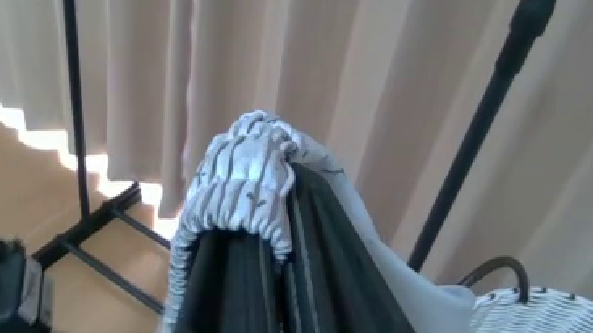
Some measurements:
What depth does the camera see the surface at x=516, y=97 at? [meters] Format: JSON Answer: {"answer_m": 0.793}
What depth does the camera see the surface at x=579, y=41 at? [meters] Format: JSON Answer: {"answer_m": 0.721}
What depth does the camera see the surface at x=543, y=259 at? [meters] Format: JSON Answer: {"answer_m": 0.896}
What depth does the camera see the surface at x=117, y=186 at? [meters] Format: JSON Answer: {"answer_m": 1.362}
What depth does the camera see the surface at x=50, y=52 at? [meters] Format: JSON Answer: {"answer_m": 1.223}
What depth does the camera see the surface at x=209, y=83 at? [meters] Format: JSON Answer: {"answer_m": 1.043}
